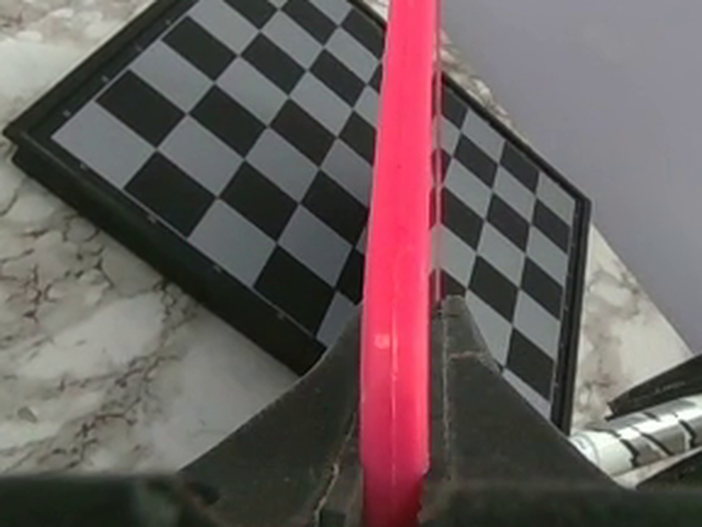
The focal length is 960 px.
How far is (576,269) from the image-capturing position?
0.634 m

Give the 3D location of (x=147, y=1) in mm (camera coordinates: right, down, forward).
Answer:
(-114, -149, 547)

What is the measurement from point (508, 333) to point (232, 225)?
0.588 ft

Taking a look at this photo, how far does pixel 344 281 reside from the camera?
18.90 inches

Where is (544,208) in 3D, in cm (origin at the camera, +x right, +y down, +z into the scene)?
(13.6, -3.8, 65.6)

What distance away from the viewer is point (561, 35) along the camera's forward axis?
2.511 feet

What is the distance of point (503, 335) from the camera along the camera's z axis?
0.539 m

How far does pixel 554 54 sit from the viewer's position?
77.2cm

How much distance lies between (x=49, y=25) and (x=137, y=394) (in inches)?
7.97

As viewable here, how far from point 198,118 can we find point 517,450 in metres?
0.413

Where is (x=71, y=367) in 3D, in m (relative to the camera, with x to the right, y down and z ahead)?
(-0.106, 0.039, 0.384)

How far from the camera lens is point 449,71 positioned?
75.4 cm

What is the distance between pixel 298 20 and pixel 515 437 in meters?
0.534

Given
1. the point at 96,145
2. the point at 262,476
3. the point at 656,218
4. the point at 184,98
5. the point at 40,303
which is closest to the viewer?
the point at 262,476

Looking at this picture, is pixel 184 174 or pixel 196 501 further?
pixel 184 174

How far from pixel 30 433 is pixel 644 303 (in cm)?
49.4

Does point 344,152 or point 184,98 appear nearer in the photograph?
point 184,98

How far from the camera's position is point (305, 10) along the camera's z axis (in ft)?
1.991

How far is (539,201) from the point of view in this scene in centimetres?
66.1

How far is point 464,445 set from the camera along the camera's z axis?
0.291ft

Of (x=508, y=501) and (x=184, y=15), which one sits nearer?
(x=508, y=501)

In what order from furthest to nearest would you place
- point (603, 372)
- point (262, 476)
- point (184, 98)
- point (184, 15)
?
point (603, 372), point (184, 15), point (184, 98), point (262, 476)
